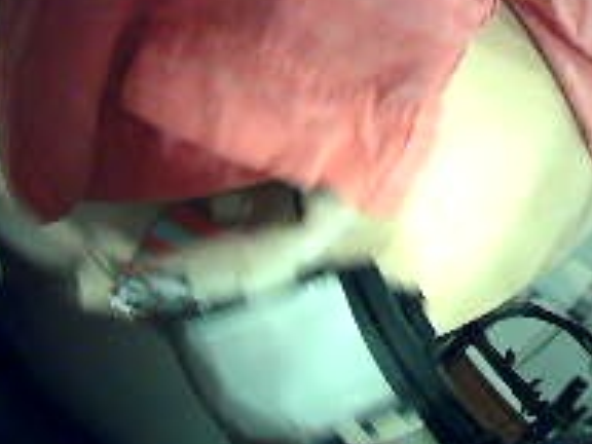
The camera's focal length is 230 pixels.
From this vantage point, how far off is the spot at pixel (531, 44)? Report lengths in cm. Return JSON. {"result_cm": 4.3}
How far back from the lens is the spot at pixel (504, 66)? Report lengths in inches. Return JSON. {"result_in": 1.9}
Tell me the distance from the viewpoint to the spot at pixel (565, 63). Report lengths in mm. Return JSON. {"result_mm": 42}
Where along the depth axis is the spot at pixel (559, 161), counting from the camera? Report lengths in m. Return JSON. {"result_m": 0.093}
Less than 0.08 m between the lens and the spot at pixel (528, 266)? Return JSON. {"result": false}
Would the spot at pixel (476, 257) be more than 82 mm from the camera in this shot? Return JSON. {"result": true}
